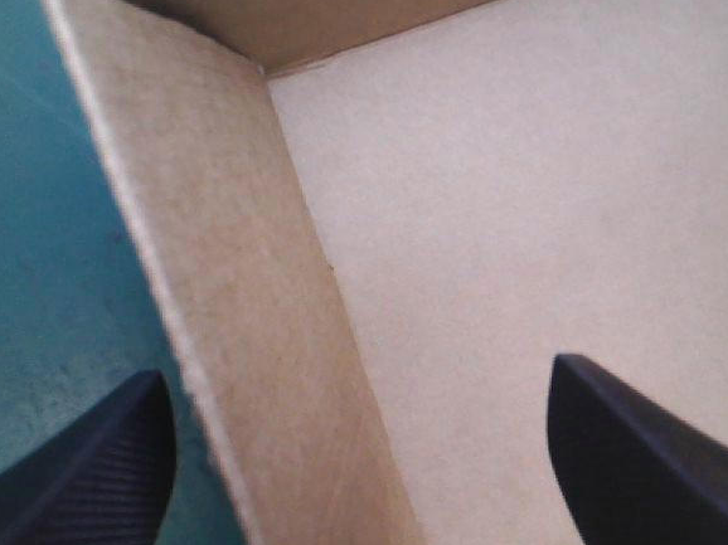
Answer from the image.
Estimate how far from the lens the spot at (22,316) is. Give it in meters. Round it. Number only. 0.18
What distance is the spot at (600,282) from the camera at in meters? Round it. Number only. 0.20
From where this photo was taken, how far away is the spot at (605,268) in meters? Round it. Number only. 0.20
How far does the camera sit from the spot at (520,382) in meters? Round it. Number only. 0.20
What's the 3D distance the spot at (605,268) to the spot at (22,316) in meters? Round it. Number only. 0.17
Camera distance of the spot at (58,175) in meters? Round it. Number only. 0.17
